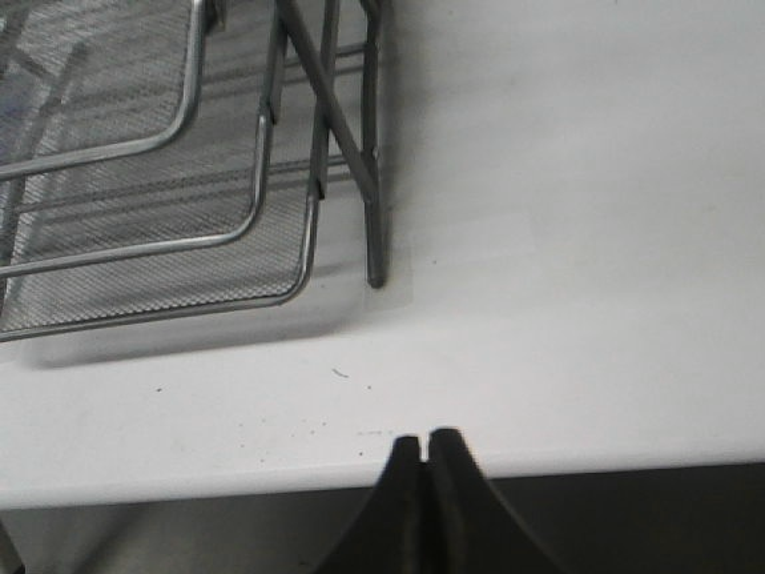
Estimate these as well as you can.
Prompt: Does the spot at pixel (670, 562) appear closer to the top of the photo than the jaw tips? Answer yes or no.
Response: No

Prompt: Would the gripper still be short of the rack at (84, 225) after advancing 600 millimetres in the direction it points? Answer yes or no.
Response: No

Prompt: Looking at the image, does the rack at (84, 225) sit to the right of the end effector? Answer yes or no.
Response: No

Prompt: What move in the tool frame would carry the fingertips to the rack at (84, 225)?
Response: Left: 251 millimetres, down: 44 millimetres, forward: 370 millimetres

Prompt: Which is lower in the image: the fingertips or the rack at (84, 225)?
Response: The fingertips

